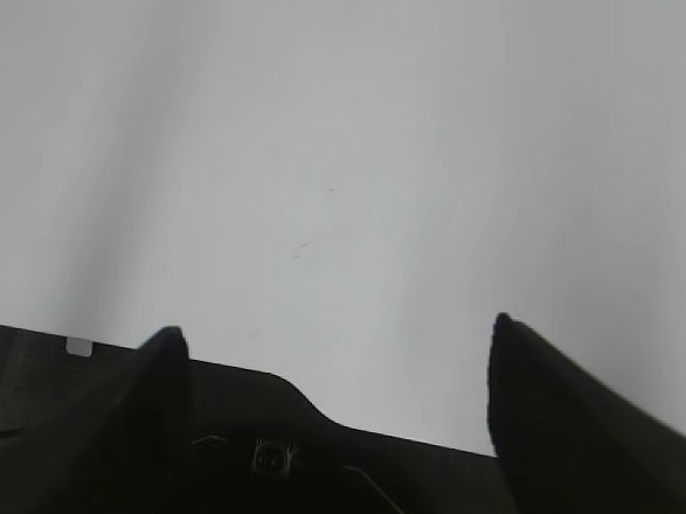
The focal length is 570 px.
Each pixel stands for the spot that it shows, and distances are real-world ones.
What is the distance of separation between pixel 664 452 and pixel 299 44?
449mm

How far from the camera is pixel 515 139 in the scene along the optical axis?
41.7 centimetres

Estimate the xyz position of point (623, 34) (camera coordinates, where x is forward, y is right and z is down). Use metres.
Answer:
(0.422, 0.207, -0.165)

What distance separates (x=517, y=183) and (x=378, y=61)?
148mm

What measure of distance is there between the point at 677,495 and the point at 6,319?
0.492 m

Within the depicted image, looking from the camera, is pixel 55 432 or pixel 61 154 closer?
pixel 55 432

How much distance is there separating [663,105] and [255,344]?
33.4 centimetres

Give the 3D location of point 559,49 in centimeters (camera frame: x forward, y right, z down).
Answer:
(42.8, 16.2, -15.6)

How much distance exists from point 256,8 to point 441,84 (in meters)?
0.176

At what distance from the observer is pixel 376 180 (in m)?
0.429

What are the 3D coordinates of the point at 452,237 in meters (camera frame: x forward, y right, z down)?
(0.408, 0.078, -0.014)

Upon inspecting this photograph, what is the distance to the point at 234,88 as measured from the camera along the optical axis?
1.544ft

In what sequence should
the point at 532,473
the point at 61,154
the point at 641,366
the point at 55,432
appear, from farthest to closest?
the point at 61,154
the point at 641,366
the point at 532,473
the point at 55,432

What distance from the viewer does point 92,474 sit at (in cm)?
7.8

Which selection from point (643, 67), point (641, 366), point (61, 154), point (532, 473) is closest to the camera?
point (532, 473)

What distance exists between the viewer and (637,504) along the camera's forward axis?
0.068 m

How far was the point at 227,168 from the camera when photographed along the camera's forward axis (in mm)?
453

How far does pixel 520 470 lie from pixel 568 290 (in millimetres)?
303

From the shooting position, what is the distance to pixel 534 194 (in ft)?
1.328

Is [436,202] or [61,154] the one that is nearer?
[436,202]

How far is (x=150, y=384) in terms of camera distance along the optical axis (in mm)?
98

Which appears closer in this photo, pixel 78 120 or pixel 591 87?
pixel 591 87

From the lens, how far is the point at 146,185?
462 millimetres
